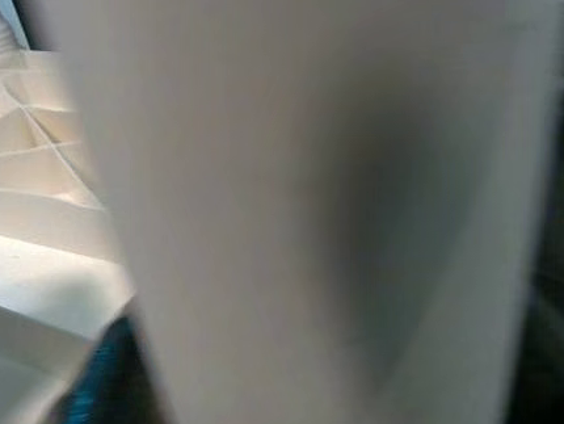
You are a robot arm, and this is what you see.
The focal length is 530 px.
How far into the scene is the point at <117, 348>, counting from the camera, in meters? 0.062
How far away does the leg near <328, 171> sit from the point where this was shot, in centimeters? 4.9
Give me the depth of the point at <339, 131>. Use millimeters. 49
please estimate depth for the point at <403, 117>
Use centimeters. 5.1
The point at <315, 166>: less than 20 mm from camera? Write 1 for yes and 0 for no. 0
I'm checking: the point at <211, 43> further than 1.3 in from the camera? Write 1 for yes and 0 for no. 1
